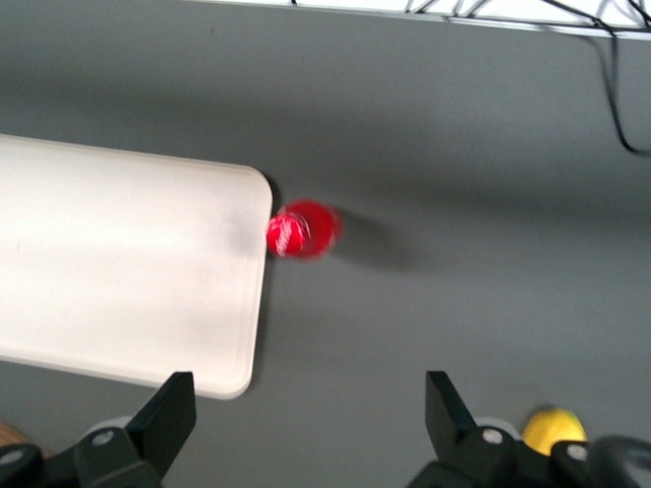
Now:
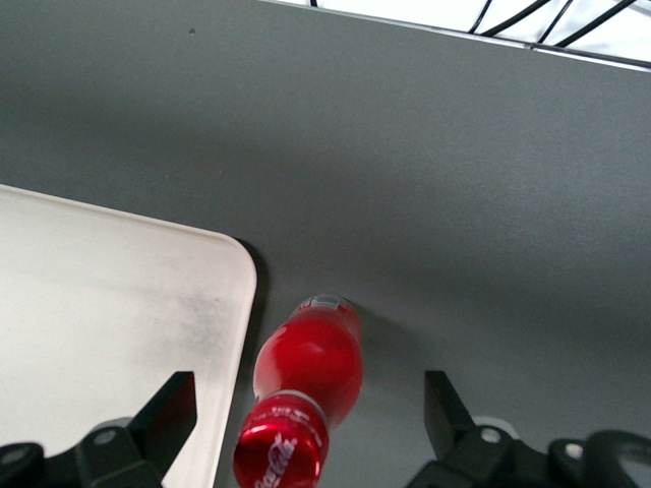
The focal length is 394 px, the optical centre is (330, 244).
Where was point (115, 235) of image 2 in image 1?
[176, 175]
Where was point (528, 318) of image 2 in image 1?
[453, 208]
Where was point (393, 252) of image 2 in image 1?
[360, 171]
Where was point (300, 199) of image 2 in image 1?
[296, 141]
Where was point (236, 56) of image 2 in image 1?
[244, 45]
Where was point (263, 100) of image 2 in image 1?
[266, 74]
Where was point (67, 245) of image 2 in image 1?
[145, 185]
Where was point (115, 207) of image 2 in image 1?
[174, 157]
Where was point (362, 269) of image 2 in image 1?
[341, 184]
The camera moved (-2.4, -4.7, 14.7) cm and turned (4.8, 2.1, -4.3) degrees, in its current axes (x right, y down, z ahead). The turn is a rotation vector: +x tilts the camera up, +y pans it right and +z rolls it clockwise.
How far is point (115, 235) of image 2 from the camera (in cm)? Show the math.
In image 1: (176, 175)
Lens distortion: small
Without the rotation = (176, 175) rotated by (-4.8, -2.1, 4.3) degrees = (166, 196)
Disparity in x = 166 - 115 = 51 px
Pixels from centre = 166 - 330 = -164 px
Depth = (focal length * move right - pixels from centre * move ahead) / disparity = (394 * (-2.4) - (-164) * 14.7) / 51 = (-945.6 - (-2410.8)) / 51 = 1465.2 / 51 = 28.7 cm
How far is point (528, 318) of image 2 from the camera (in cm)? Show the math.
In image 1: (453, 208)
Lens distortion: small
Without the rotation = (453, 208) rotated by (-4.8, -2.1, 4.3) degrees = (438, 250)
Disparity in x = 438 - 528 = -90 px
Pixels from centre = 438 - 330 = 108 px
Depth = (focal length * move right - pixels from centre * move ahead) / disparity = (394 * (-2.4) - 108 * 14.7) / (-90) = (-945.6 - 1587.6) / (-90) = -2533.2 / (-90) = 28.1 cm
